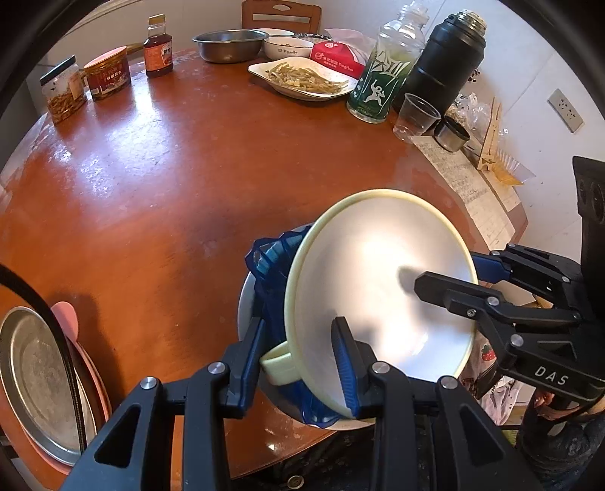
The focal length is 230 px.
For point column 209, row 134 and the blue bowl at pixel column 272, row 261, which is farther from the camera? point column 209, row 134
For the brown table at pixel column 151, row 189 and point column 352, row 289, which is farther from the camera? brown table at pixel column 151, row 189
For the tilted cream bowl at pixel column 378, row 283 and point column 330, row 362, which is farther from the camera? tilted cream bowl at pixel column 378, row 283
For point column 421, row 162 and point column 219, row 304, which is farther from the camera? point column 421, row 162
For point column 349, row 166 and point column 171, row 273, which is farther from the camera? point column 349, row 166
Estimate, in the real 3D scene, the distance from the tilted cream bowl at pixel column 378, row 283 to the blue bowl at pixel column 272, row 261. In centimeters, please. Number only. 6.4
